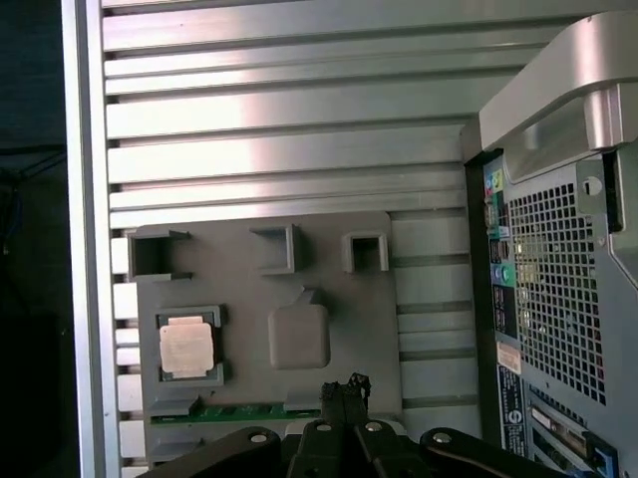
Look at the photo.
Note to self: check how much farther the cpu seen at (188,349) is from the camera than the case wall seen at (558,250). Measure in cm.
Around 9.9 centimeters deeper.
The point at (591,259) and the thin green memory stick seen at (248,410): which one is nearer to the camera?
It looks like the point at (591,259) is nearer.
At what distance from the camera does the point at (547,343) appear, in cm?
23.6 centimeters.
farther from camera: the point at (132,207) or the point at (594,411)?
The point at (132,207) is farther.
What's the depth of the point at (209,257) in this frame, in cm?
About 33.5 centimeters.
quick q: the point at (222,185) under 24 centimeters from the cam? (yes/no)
no
